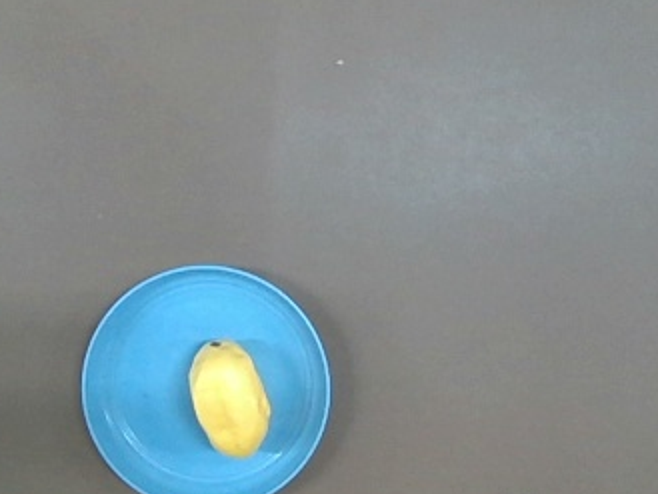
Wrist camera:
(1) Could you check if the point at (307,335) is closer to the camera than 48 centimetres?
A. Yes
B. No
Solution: B
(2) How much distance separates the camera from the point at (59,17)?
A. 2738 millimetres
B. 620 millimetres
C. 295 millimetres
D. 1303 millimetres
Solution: B
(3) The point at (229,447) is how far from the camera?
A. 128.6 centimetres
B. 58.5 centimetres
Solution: B
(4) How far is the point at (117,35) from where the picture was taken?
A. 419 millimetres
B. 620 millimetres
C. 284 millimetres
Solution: B
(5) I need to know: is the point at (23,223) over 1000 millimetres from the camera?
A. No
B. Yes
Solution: A
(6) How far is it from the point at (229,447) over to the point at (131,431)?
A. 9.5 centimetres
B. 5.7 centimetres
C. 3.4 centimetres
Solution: A
